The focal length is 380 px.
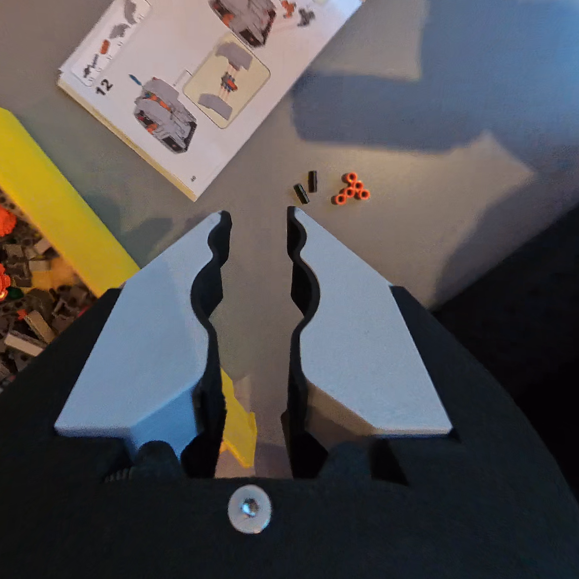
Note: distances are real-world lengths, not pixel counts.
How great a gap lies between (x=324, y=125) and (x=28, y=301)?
25.4cm

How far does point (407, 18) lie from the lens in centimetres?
25.2

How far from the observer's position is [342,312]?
0.293 feet

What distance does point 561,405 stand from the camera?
33.9cm

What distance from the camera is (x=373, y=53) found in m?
0.256

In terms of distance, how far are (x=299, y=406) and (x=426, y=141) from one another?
264 mm

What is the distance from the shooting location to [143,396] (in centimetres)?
7.0

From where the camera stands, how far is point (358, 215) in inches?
11.45

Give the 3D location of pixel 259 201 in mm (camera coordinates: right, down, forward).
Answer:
(-25, -69, 279)

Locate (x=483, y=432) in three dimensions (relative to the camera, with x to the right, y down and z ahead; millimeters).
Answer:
(32, 23, 69)

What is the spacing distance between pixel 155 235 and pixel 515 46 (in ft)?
0.978

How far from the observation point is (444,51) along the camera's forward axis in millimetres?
262

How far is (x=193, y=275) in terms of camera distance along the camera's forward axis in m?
0.097

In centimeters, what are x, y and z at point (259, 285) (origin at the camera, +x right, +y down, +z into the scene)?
(-2.6, -0.7, 29.8)

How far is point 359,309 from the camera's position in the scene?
0.091 m
